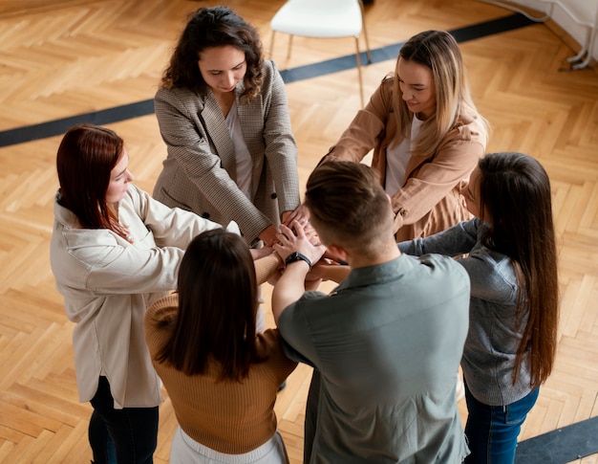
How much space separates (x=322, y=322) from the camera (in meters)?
1.60

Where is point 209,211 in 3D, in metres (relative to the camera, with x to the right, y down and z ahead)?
(-0.31, -0.07, 2.71)

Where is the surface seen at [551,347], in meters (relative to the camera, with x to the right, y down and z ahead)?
(0.65, 0.30, 2.04)

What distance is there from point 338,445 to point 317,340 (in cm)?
36

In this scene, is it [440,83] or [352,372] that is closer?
[352,372]

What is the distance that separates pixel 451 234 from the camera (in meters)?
2.26

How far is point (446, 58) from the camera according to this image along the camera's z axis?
2322 mm

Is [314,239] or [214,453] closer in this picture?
[214,453]

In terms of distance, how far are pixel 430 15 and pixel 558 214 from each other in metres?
2.16

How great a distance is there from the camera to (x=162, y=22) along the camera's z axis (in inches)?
219

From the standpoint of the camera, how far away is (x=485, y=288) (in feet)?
6.21

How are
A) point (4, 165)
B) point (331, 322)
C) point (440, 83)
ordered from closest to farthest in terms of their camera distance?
1. point (331, 322)
2. point (440, 83)
3. point (4, 165)

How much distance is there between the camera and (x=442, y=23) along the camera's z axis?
17.9 feet

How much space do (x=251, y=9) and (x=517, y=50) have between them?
74.8 inches

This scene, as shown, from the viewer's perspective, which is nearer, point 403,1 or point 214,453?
point 214,453

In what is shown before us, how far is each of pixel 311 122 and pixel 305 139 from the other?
6.5 inches

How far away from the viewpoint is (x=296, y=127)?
15.1 ft

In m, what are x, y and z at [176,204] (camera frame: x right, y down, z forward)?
(-0.43, -0.10, 2.74)

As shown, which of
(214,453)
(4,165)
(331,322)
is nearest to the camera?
(331,322)

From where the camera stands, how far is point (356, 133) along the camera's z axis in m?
2.60

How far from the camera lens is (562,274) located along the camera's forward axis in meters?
3.64

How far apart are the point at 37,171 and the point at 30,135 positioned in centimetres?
37

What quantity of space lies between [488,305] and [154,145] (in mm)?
2871
